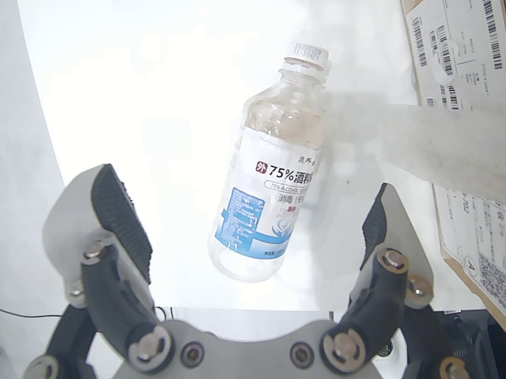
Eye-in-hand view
- Could you tell me the width of the bottle (inches)? Tell me briefly.
- I'd estimate 2.3 in.
- Is it the white shipping label seen at (x=457, y=33) or the box seen at (x=503, y=1) that's closer to the camera? Tell me briefly.
- It looks like the box is nearer.
- What's the distance from my viewpoint to the bottle (inches)? Tell me briefly.
- I'd say 6.7 in.
- What is the longest measurement of the bottle (inches)? Tell me briefly.
- Around 6.8 in, longest side.
